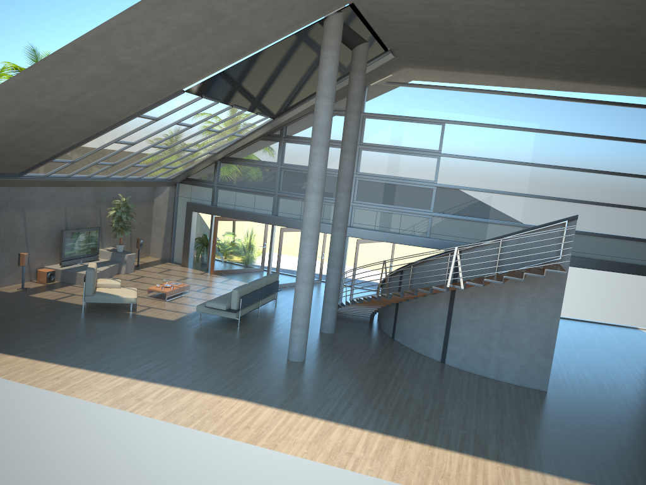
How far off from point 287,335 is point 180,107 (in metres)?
5.76

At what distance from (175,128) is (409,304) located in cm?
717

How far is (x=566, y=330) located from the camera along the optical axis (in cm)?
1678

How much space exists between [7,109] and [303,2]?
540 centimetres

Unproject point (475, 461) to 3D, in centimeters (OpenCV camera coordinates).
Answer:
(224, 321, 822)

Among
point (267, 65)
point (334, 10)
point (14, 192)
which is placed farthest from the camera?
point (14, 192)

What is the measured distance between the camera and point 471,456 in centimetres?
836

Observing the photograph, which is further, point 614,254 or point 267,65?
point 614,254

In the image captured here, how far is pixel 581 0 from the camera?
29.6 ft

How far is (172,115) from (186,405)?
686cm

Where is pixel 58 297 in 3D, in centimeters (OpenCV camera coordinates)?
(-668, 139, 1413)

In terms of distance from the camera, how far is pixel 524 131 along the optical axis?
16.1m

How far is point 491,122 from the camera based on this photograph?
53.2 ft

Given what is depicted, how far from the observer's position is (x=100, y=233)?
58.8ft

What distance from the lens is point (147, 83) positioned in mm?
10639

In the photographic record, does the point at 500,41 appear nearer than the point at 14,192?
Yes

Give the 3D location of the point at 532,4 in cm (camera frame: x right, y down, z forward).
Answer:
(357, -404, 952)

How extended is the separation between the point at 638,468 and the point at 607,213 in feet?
30.6

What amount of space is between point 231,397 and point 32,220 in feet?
29.9

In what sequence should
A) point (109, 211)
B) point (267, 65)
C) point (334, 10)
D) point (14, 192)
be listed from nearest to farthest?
point (334, 10) → point (267, 65) → point (14, 192) → point (109, 211)

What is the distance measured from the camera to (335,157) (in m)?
17.4

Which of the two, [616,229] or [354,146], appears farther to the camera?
[616,229]

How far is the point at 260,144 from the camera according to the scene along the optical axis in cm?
1828
